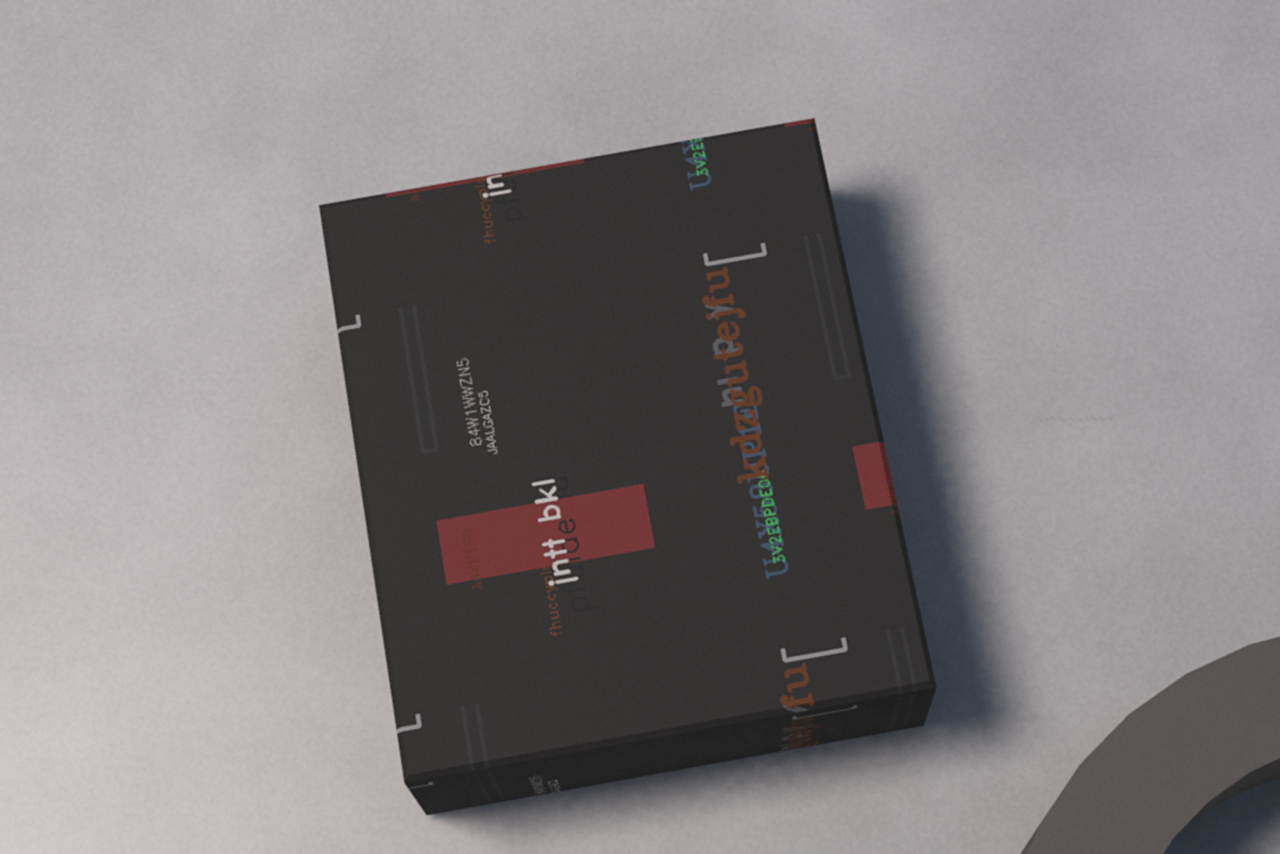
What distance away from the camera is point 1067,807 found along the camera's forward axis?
0.334m

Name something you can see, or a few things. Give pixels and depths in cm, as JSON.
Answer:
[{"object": "box", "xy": [622, 469], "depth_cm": 34.7}]

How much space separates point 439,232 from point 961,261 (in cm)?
7.8

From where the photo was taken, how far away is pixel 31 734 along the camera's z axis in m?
0.367

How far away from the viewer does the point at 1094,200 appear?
0.385 m

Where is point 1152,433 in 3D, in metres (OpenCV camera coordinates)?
(0.073, 0.001, 0.374)

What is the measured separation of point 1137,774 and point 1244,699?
17mm

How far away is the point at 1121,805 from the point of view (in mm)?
334

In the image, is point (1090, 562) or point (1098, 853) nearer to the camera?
point (1098, 853)

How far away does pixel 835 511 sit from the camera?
13.56 inches

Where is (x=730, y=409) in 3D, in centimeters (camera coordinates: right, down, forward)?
(1.2, -0.2, 34.9)

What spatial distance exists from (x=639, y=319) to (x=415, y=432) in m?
0.034

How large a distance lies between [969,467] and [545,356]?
0.213ft

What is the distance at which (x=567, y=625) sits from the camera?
13.43 inches

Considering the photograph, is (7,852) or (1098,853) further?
(7,852)

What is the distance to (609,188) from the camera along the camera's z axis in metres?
0.360

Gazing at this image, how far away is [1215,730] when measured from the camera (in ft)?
1.104
